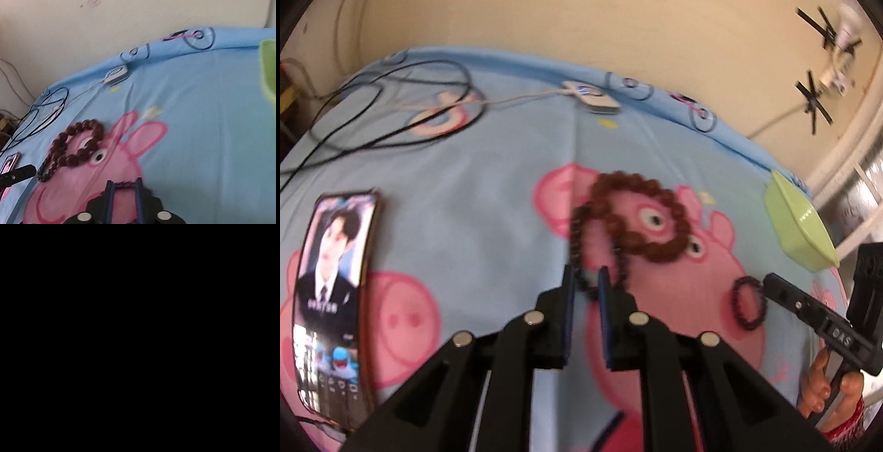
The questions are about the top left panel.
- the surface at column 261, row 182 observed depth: 4 in
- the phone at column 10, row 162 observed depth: 12 in
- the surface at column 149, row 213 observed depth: 3 in
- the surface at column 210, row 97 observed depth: 8 in
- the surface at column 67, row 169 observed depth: 8 in
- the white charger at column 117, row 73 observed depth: 16 in
